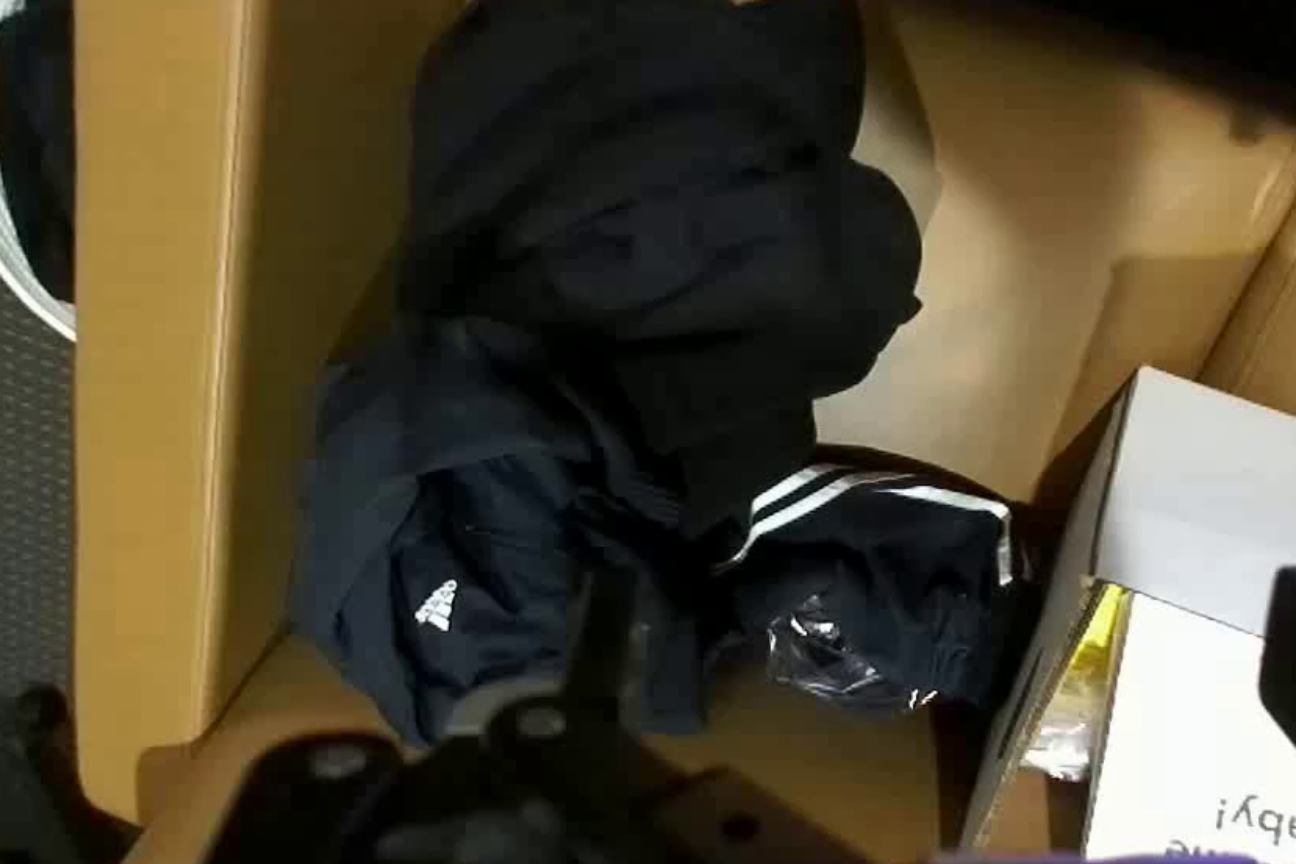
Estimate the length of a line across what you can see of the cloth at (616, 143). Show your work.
Physical size ~ 33.8 cm
Endpoints: (461, 19), (878, 354)
Size in pixels = sqrt((878 - 461)**2 + (354 - 19)**2) = 535 px
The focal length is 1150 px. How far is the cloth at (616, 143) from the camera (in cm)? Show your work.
Distance = focal length * physical size / size in pixels = 1150 * 33.8 / 535 = 72.7 cm
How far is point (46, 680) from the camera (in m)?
1.78
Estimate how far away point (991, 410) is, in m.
0.86
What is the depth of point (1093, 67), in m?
0.77
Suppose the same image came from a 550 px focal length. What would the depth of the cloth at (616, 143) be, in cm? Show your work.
Distance = focal length * physical size / size in pixels = 550 * 33.8 / 535 = 34.7 cm
